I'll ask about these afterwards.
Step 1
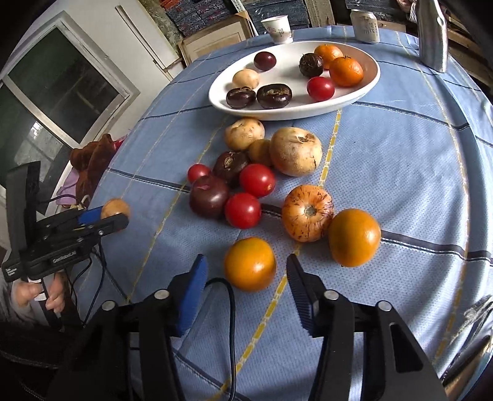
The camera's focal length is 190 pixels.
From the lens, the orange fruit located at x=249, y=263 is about 11.6 cm away.
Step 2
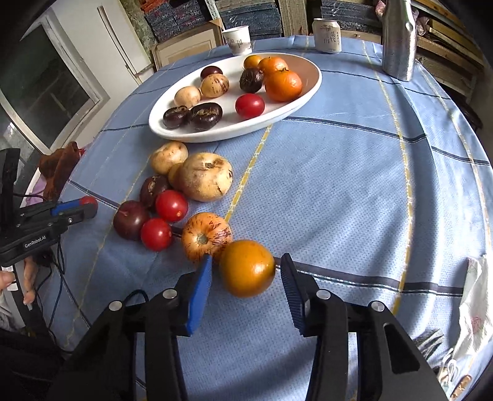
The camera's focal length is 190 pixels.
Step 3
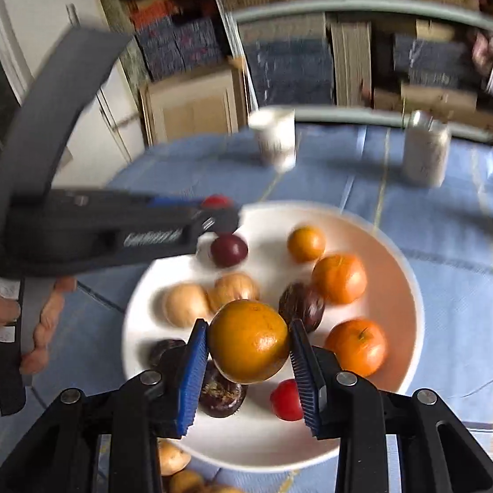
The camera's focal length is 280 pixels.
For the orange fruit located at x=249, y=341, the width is 3.4 cm.
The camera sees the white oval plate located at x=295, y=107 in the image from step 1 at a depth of 15.6 cm.
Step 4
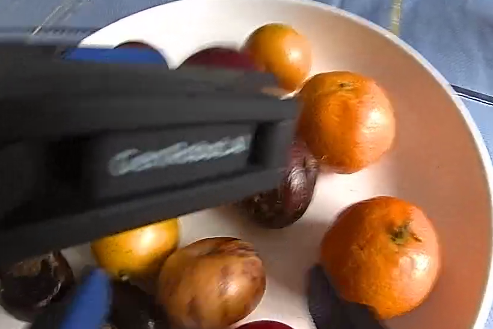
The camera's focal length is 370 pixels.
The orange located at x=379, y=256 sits 10.9 cm from the camera.
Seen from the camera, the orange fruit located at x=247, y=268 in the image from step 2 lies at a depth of 10.6 cm.
